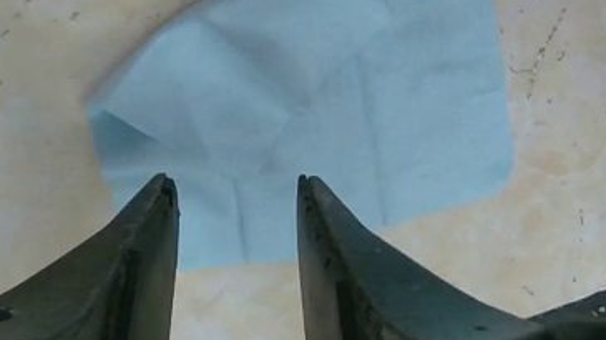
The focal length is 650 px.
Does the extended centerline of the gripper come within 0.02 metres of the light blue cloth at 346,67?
No.

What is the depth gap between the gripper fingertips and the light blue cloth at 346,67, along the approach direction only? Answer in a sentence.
The light blue cloth at 346,67 lies ahead of the gripper tips, along the gripper axis, by 6 centimetres.

